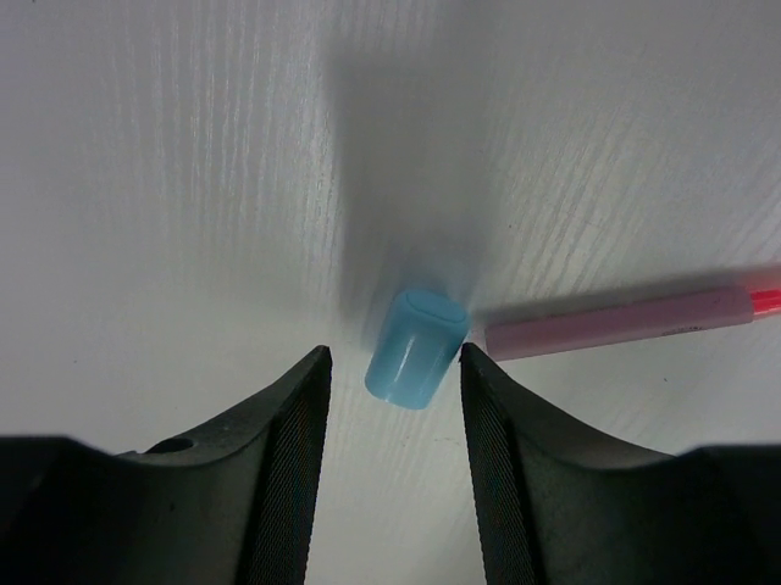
how long is the thing, the light blue cap
Measure in mm.

Estimated 39 mm.

Could you work out the distance between the pink pen near (x=610, y=322) and the light blue cap near (x=415, y=347) in mm?

I get 60 mm.

Find the true width of the light blue cap. Measure in mm.

My estimate is 24 mm.

